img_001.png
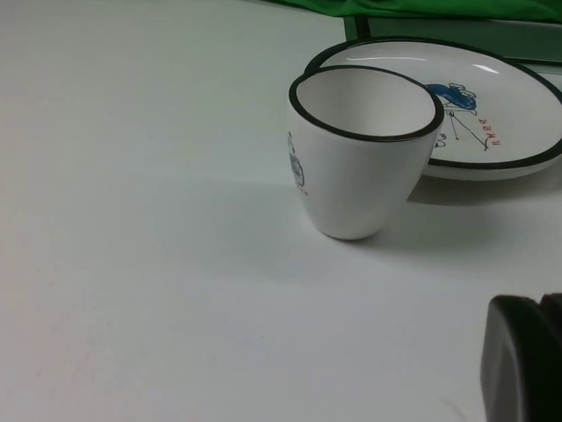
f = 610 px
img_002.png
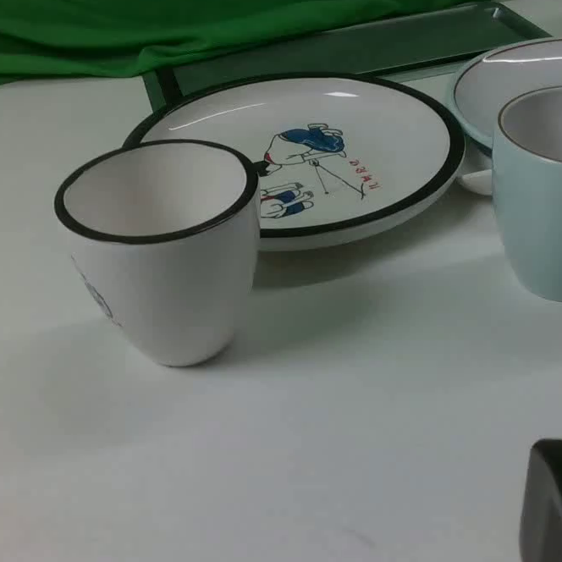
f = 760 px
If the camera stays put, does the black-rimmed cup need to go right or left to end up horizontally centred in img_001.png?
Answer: left
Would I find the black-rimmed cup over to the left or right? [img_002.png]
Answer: left
